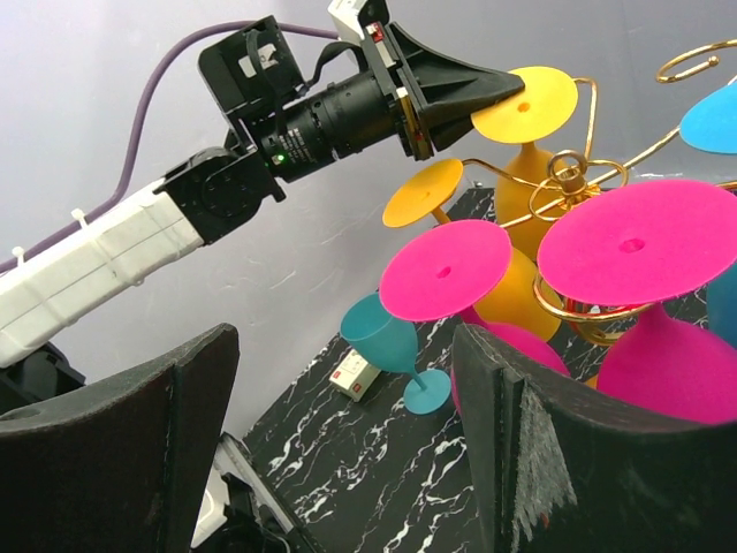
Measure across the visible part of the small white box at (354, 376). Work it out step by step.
Real size: about 5.9 cm
Edge pixels: (339, 365), (368, 386)
Size in pixels = sqrt((368 - 339)^2 + (386 - 365)^2) = 36 px
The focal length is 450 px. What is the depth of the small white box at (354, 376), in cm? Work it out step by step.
Distance from the camera = focal length * real size / size in pixels = 450 * 5.9 / 36 = 73.8 cm
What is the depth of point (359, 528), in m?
0.548
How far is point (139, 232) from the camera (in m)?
0.344
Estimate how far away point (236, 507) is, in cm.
49.5
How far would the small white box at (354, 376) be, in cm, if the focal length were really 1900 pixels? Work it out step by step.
Distance from the camera = focal length * real size / size in pixels = 1900 * 5.9 / 36 = 311.4 cm
